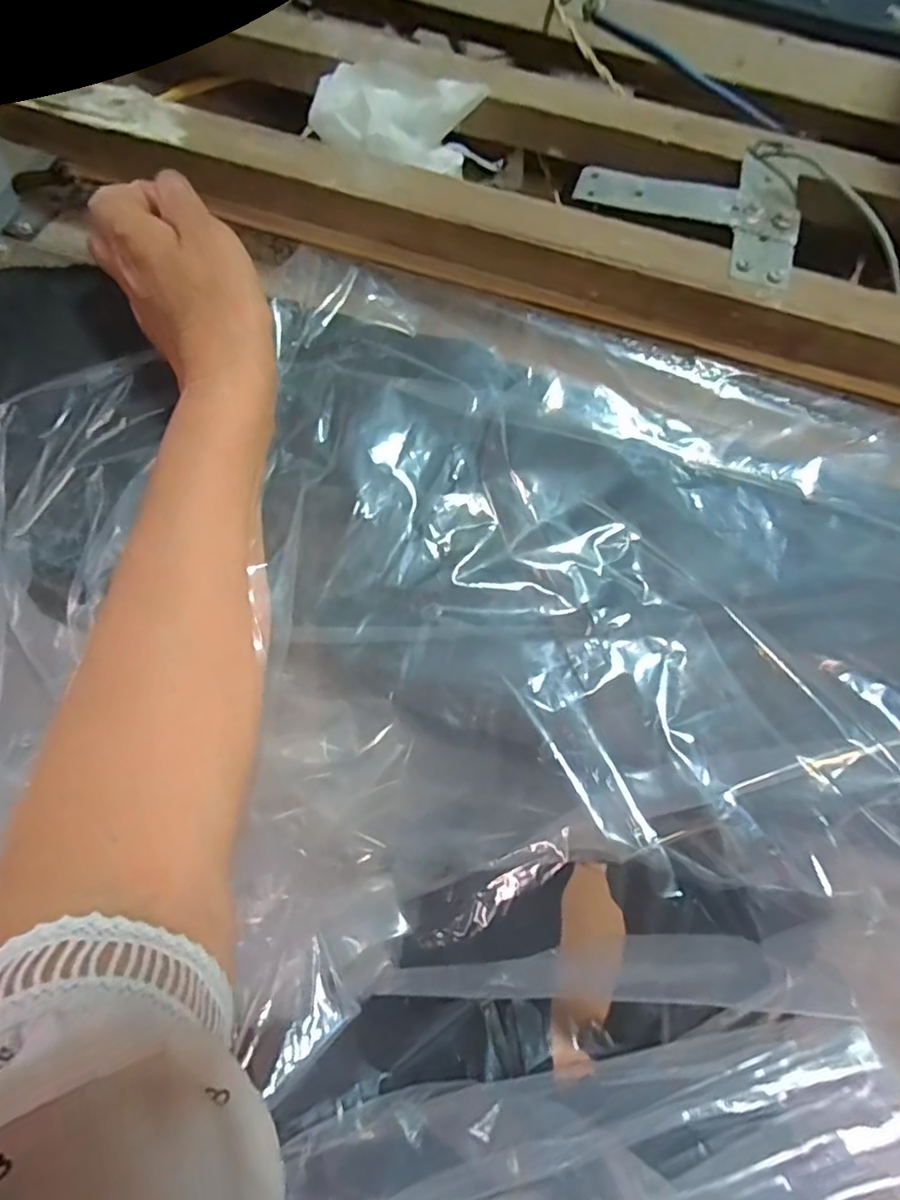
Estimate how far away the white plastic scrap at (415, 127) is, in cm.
36.6
